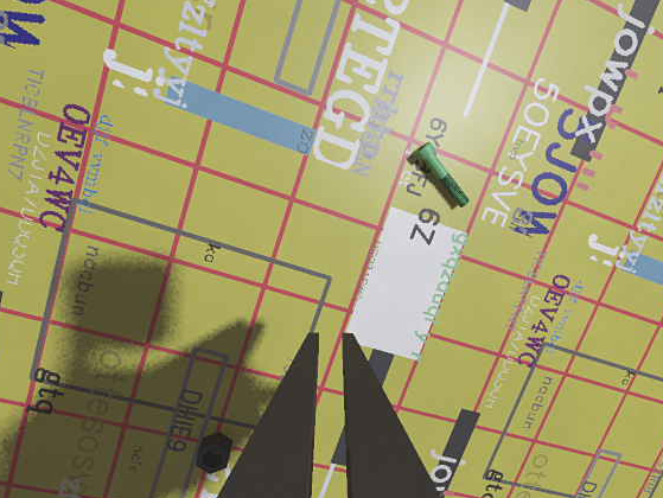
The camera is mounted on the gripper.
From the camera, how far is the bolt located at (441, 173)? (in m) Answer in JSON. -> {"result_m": 0.147}
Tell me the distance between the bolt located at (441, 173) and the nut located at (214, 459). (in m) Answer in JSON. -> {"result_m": 0.193}
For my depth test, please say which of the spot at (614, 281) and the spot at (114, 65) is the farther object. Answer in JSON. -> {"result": "spot at (614, 281)"}
